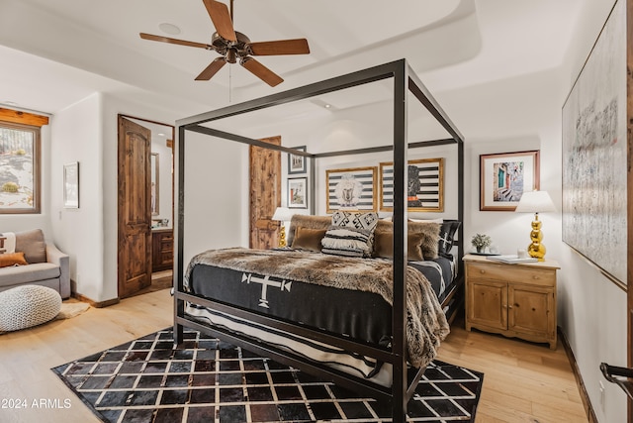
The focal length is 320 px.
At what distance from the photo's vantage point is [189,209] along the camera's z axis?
4.87 m

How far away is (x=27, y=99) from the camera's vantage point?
400cm

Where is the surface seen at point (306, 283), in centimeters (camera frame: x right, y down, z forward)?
(-7, 47, 206)

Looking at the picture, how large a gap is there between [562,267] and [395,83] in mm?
2661

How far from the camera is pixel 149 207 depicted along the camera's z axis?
4699 millimetres

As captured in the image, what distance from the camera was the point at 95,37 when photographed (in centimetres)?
316

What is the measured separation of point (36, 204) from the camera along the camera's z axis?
4625 mm

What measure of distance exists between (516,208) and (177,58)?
3.95 m

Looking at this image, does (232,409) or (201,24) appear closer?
(232,409)

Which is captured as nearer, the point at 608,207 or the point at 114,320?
the point at 608,207

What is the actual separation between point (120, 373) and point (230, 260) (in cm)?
109

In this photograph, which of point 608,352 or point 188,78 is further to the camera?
point 188,78

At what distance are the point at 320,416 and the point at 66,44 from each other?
12.5ft

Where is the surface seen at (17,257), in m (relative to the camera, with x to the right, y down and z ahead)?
(-3.61, 0.55, 3.85)

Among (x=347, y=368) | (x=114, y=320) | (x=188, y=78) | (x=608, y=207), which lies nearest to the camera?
(x=608, y=207)

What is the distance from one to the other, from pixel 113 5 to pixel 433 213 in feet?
12.3

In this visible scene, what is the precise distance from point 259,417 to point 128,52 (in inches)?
148

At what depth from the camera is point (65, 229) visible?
4410 mm

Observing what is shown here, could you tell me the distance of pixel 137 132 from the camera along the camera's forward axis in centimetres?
443

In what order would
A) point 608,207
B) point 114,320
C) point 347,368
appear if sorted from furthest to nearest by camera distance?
1. point 114,320
2. point 347,368
3. point 608,207

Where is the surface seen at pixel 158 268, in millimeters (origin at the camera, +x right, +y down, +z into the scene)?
(-2865, 1042, 5793)

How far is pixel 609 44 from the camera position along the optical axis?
1.34 metres

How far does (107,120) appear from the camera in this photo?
389 cm
